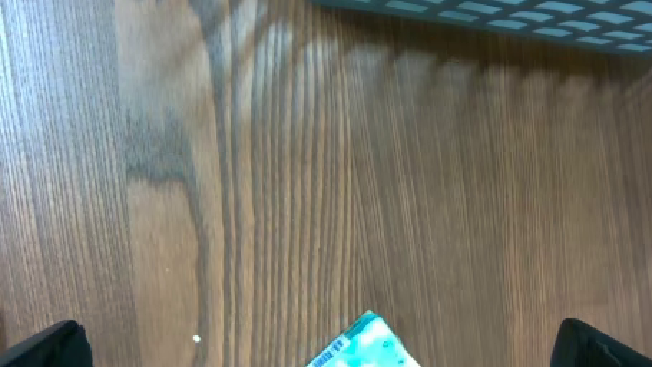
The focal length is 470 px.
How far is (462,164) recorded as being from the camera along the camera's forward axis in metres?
0.358

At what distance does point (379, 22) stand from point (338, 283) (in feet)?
0.628

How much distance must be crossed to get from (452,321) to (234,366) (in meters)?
0.164

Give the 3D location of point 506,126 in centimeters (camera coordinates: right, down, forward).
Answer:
(14.3, -4.5, 36.9)

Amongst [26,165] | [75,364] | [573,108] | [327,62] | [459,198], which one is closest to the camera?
[75,364]

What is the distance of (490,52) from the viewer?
366mm

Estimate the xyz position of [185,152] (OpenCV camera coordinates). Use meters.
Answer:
(-0.092, -0.020, 0.304)

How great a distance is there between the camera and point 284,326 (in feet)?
1.053

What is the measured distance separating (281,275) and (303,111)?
0.377ft

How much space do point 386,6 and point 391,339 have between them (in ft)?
0.713

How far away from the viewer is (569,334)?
90 millimetres

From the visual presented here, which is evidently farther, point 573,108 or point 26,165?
point 573,108

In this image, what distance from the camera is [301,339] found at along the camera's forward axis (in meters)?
0.324

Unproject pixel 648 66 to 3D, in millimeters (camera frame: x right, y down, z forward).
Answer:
(285, -103, 409)

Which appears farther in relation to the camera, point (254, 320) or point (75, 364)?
point (254, 320)

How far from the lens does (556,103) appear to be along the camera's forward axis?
0.382 meters

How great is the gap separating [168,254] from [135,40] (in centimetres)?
13.9

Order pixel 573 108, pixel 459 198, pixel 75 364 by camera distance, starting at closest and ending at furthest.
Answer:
pixel 75 364 → pixel 459 198 → pixel 573 108

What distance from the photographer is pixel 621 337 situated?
1.307ft

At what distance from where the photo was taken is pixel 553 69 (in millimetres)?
382

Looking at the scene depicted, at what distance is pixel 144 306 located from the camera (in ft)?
0.973

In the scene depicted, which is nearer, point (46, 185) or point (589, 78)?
point (46, 185)
